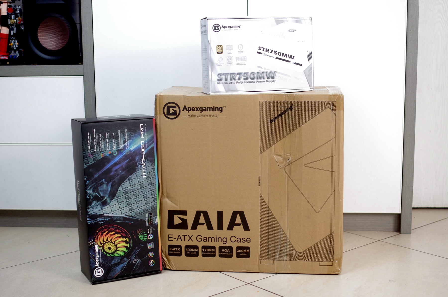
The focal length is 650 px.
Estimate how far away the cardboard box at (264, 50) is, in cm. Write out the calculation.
Endpoints: (201, 54), (313, 54)
Real size ~ 33.2 cm
Apparent size = 313 - 201 = 112 px
Depth = focal length * real size / apparent size = 650 * 33.2 / 112 = 192.7 cm
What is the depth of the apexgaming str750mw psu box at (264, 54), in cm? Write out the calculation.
Endpoints: (201, 54), (313, 54)
Real size ~ 33.3 cm
Apparent size = 313 - 201 = 112 px
Depth = focal length * real size / apparent size = 650 * 33.3 / 112 = 193.3 cm
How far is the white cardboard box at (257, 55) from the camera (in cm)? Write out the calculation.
Endpoints: (201, 56), (313, 56)
Real size ~ 33.2 cm
Apparent size = 313 - 201 = 112 px
Depth = focal length * real size / apparent size = 650 * 33.2 / 112 = 192.7 cm
